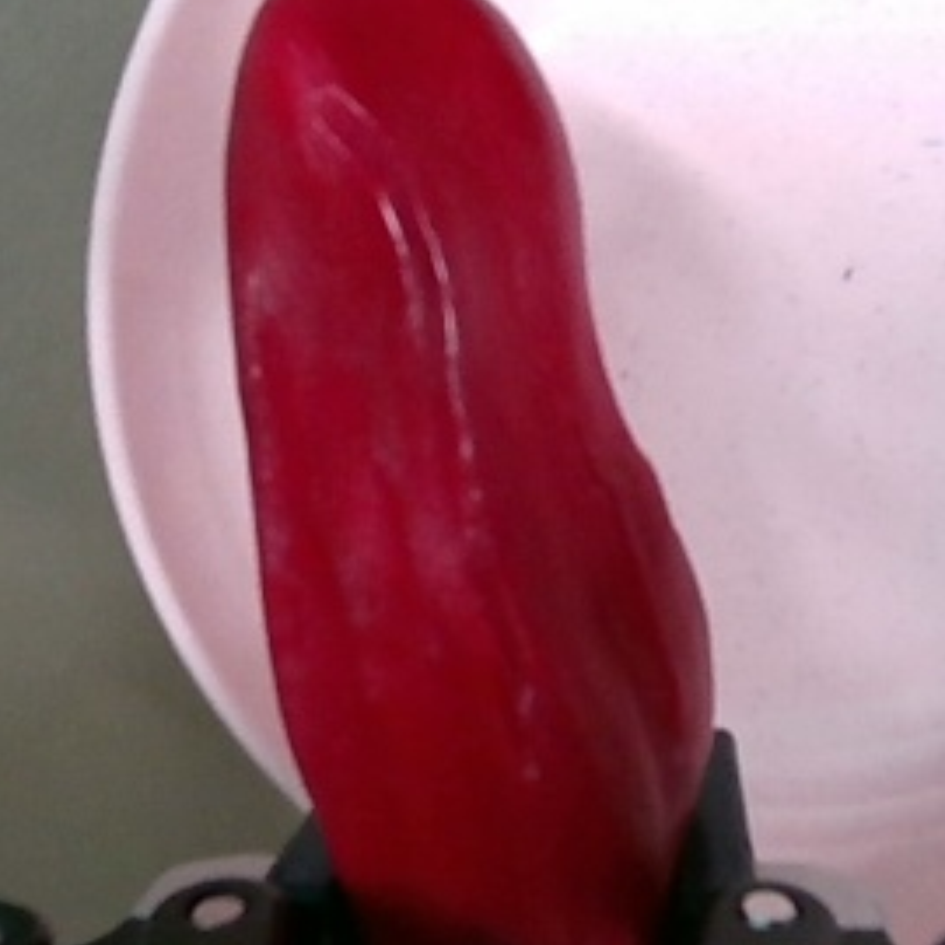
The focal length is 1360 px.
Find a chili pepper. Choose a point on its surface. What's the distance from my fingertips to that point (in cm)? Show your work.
Where the fingertips would meet: pixel (538, 860), depth ≈ 16.4 cm
Chili pepper: pixel (484, 614), depth ≈ 10.6 cm
Ahead = object depth − fingertip depth = 10.6 − 16.4 = -5.8 cm
Right of the fingertips ≈ -0.1 cm
Down from the fingertips ≈ -4.1 cm
Total distance = √(ahead² + right² + down²) = √((-5.8)² + (-0.1)² + (-4.1)²) = 7.1 cm
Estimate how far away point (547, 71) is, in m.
0.188
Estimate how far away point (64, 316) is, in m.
0.198
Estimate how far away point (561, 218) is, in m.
0.111
